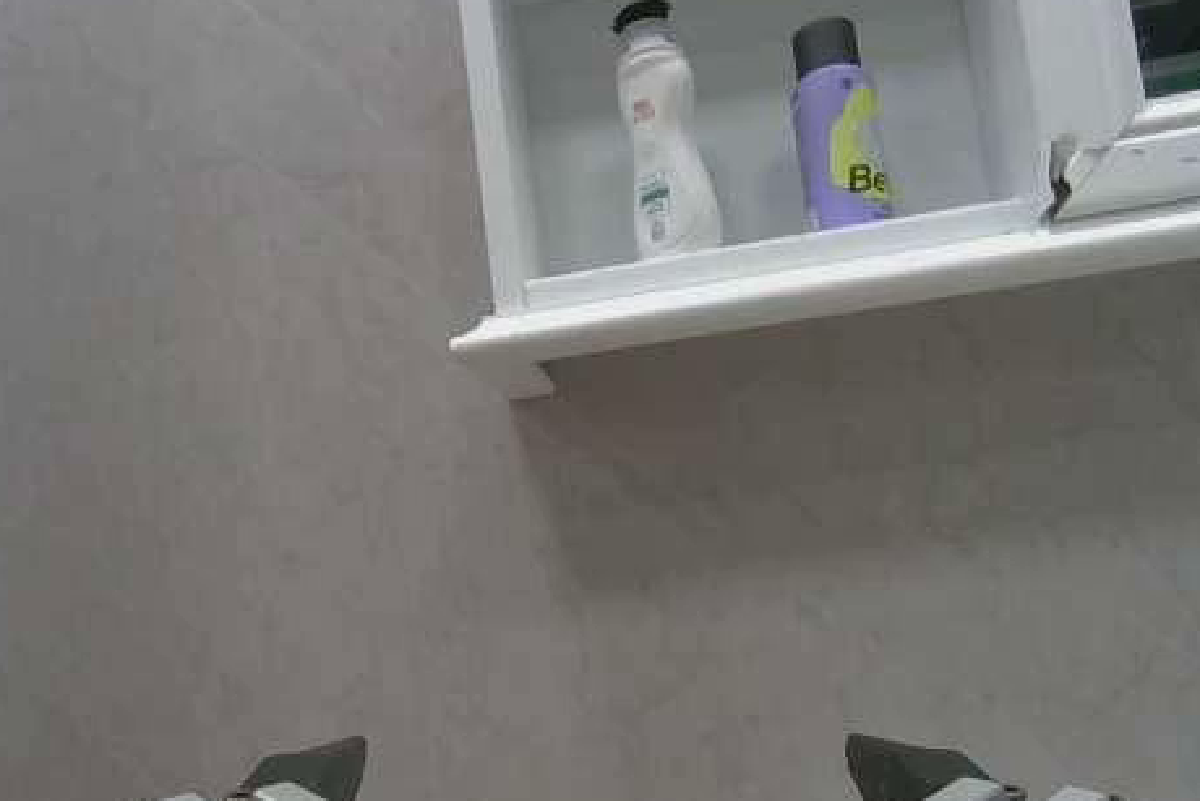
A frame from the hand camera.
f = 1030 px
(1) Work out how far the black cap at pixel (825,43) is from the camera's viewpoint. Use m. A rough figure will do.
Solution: The camera is separated from the black cap at pixel (825,43) by 0.53 m.
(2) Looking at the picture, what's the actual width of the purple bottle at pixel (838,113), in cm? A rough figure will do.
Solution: The purple bottle at pixel (838,113) is approximately 4 cm in width.
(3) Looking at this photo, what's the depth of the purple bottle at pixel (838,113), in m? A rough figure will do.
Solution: The purple bottle at pixel (838,113) is at a depth of 0.52 m.
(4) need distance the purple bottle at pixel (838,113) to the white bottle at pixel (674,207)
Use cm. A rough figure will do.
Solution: The distance of the purple bottle at pixel (838,113) from the white bottle at pixel (674,207) is about 10 cm.
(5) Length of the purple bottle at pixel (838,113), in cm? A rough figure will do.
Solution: Lengthwise, the purple bottle at pixel (838,113) comes in at around 11 cm.
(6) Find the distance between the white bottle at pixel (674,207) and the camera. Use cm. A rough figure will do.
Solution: In camera coordinates, the white bottle at pixel (674,207) has a depth of 53 cm.
